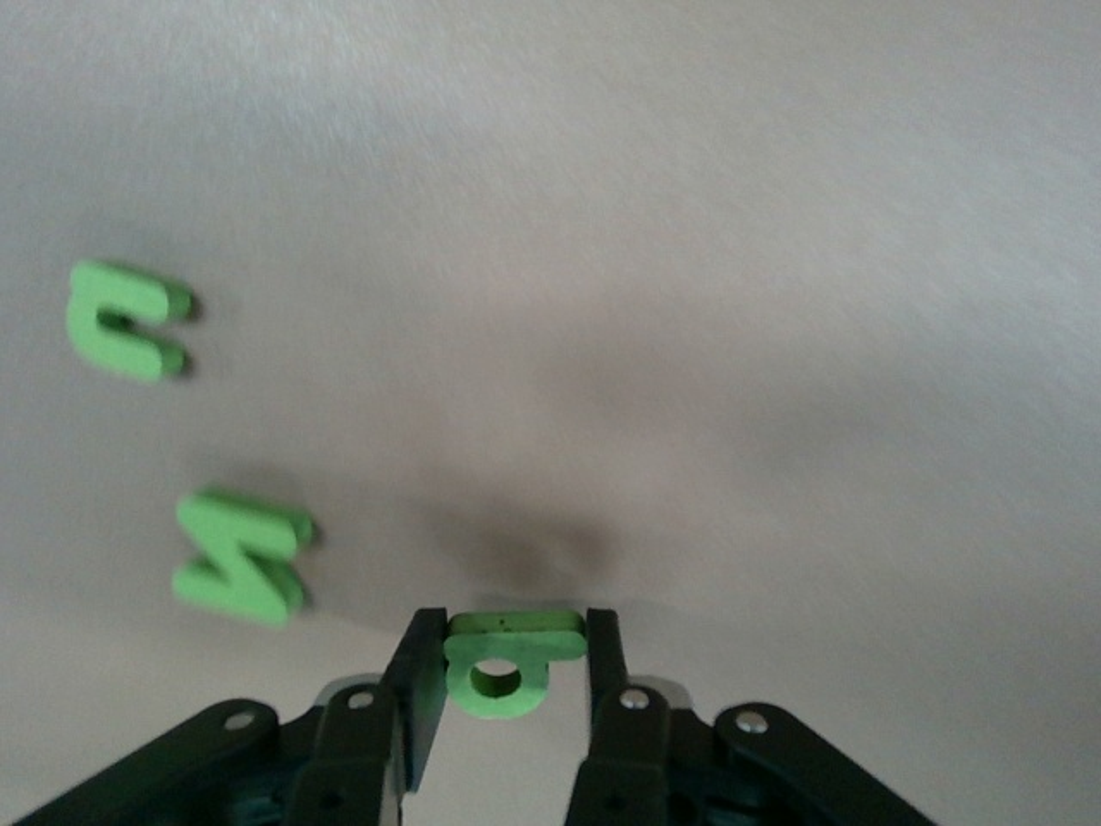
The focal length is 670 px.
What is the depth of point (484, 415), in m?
0.158
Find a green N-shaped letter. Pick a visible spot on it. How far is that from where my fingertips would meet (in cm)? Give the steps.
Where the fingertips would meet: pixel (514, 672), depth ≈ 16.4 cm
Green N-shaped letter: pixel (250, 541), depth ≈ 16.5 cm
Forward = object depth - fingertip depth = 16.5 - 16.4 = 0.1 cm
Right of the fingertips ≈ -6.6 cm
Down from the fingertips ≈ -3.2 cm
Total distance = sqrt(forward^2 + right^2 + down^2) = sqrt(0.1^2 + (-6.6)^2 + (-3.2)^2) = 7.3 cm
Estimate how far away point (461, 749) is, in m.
0.187
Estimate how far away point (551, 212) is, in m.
0.143
